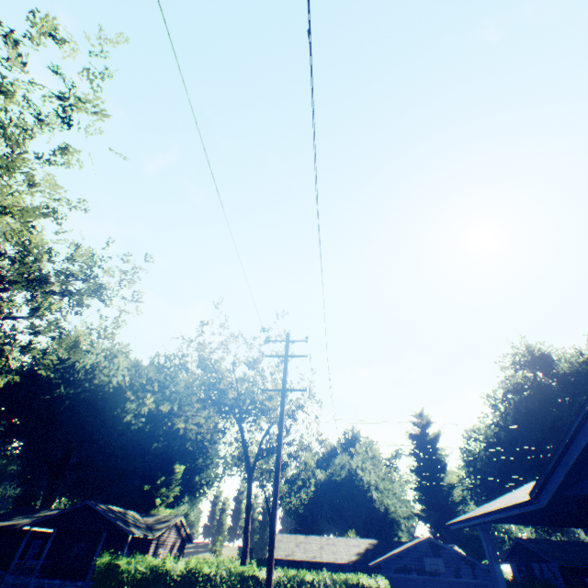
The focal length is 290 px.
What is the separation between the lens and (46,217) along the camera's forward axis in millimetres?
14148

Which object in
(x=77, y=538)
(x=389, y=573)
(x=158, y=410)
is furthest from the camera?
(x=158, y=410)

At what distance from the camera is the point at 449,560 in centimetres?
2662

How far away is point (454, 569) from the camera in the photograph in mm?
26234

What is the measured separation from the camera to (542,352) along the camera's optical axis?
146 feet

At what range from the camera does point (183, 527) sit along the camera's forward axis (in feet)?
123

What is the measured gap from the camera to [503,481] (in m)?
41.8

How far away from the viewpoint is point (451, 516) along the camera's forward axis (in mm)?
41188

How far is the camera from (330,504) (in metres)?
58.3

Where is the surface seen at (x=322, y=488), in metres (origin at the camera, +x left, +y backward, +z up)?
(-6.14, -62.38, -41.23)

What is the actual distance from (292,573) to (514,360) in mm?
48324

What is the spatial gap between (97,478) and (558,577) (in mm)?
64317

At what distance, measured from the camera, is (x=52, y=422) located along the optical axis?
150ft

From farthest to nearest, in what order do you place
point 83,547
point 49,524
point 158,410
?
point 158,410, point 83,547, point 49,524

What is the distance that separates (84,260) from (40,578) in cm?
3195

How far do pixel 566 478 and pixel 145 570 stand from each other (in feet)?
88.5

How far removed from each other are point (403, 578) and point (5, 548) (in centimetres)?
4088

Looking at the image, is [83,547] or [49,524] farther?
[83,547]

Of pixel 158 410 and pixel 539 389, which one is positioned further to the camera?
pixel 158 410

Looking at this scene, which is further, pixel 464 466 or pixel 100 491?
pixel 100 491

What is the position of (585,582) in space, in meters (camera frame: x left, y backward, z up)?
(-28.11, -28.33, -27.75)

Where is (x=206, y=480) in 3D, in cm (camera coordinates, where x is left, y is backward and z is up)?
(1895, -6350, -4038)

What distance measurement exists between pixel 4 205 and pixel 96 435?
50.8m
